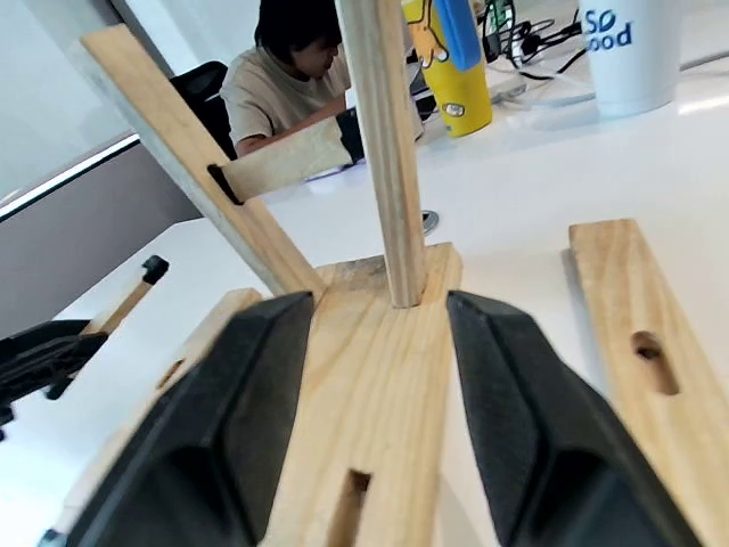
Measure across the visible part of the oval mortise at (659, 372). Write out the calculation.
True size ≈ 3.0 cm
Opposite edges: (640, 332), (671, 395)
Apparent size = √((671 - 640)² + (395 - 332)²) = 70 px
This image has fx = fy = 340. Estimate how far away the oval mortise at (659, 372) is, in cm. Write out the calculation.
Distance from the camera = focal length · true size / apparent size = 340 · 3.0 / 70 = 14.6 cm
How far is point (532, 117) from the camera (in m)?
0.44
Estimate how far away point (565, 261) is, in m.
0.23
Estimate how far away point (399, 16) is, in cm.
14.6
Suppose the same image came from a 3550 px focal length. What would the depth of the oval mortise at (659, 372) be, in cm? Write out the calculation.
Distance from the camera = focal length · true size / apparent size = 3550 · 3.0 / 70 = 152.1 cm
